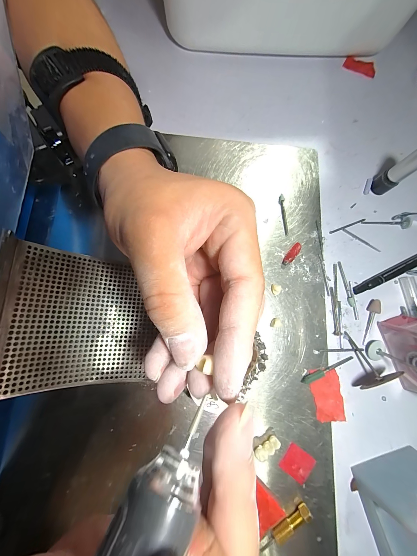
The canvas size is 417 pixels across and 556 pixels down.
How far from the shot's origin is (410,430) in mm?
190

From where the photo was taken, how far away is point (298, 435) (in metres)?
0.183

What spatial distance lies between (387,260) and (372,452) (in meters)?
0.179

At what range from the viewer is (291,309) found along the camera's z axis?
0.202 m

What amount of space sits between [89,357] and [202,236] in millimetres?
134

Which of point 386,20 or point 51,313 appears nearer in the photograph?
point 51,313

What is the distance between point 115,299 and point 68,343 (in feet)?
0.148

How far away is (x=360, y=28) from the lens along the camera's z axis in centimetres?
23.9

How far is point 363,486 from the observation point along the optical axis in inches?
6.69

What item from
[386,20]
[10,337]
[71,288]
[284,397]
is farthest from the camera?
[386,20]

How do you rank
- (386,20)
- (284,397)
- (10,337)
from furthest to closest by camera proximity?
(386,20)
(284,397)
(10,337)

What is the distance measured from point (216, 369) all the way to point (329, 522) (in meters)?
0.209

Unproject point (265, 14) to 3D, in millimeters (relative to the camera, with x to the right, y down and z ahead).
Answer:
(60, -276, 222)

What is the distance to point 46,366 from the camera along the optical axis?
146mm

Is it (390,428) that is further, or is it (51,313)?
(390,428)

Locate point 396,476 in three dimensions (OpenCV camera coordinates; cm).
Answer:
(14.8, 15.6, 16.7)

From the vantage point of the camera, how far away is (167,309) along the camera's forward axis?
85 mm

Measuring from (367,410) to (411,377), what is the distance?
4.8 cm

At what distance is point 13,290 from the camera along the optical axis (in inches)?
5.31

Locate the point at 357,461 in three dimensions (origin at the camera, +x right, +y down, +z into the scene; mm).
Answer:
(128, 158, 183)

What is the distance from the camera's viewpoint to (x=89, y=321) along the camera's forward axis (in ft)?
0.546

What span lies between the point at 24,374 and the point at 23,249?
8.1cm

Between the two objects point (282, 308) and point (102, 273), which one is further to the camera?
point (282, 308)
